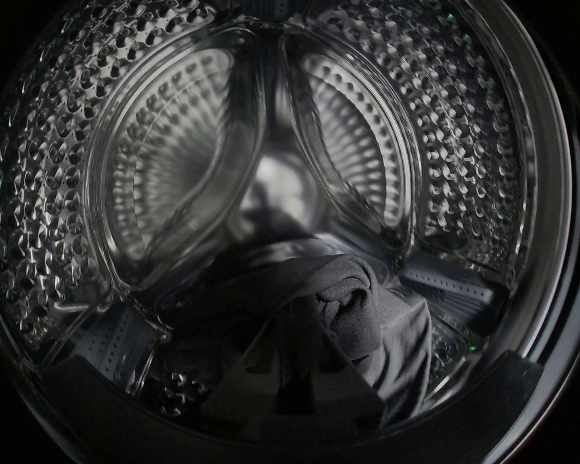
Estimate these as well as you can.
For this image, determine the depth of pixel (199,119). [centimeters] Digits only.
13.1
what is distance of pixel (351,245) to the camera
[centimeters] Digits only.
20.6
How far from the camera would you say pixel (154,286) is? [centimeters] Digits only.
15.2
What is the depth value of pixel (195,263)? [centimeters] Digits only.
15.5
What is the depth value of pixel (328,179)? [centimeters] Digits only.
16.2
For the log: distance between pixel (351,245) and pixel (328,179)? [centimeters] Digits only.
9.8
